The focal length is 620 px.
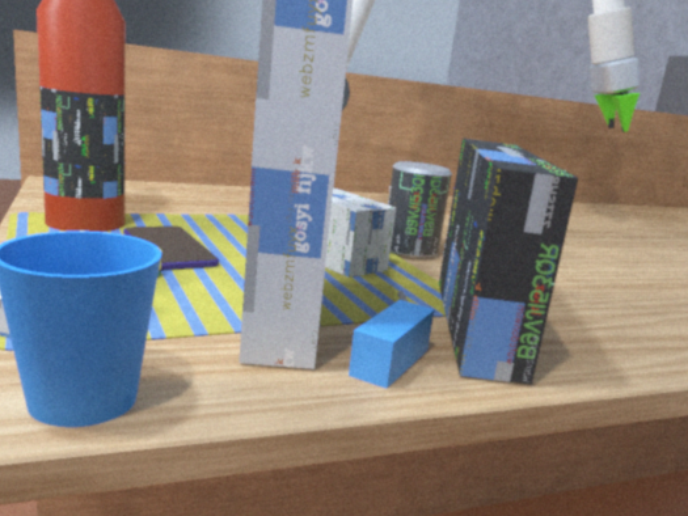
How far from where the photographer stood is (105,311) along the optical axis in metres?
0.334

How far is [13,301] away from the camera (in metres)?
0.328

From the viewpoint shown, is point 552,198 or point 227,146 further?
point 227,146

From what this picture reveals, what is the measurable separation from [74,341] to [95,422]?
5.7 cm

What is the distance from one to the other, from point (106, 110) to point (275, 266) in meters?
0.380

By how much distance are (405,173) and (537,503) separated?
48.04 inches

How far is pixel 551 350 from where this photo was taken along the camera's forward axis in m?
0.539

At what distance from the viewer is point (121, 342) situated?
349mm

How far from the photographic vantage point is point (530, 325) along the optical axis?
1.479 feet

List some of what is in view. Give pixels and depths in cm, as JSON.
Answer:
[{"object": "block", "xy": [391, 343], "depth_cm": 42.9}, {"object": "cup", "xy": [77, 321], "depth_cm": 32.9}, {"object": "can", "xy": [418, 208], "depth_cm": 74.7}, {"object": "phone", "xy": [174, 248], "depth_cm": 67.2}]

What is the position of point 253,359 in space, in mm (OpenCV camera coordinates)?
(-65, 73, 448)

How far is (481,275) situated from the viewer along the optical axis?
44.3 centimetres

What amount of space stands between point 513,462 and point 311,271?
132.2cm

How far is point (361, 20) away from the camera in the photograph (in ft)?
2.495

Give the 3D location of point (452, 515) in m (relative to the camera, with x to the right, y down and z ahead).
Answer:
(0.273, 0.643, 1.523)

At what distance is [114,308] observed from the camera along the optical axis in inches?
13.24

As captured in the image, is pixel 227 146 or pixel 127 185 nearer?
pixel 127 185

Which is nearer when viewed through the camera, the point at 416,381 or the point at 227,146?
the point at 416,381
